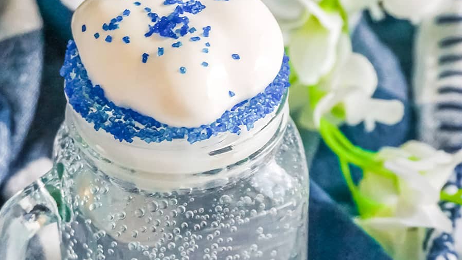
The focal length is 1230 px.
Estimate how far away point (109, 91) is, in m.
0.26
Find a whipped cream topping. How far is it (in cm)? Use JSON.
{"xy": [178, 50], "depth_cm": 26.0}
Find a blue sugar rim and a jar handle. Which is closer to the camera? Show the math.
Blue sugar rim: at (152, 127), depth ≈ 26.2 cm
Jar handle: at (19, 258), depth ≈ 31.4 cm
Depths: 26.2 < 31.4
Closer: blue sugar rim
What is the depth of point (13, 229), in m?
0.31
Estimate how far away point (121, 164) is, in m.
0.28
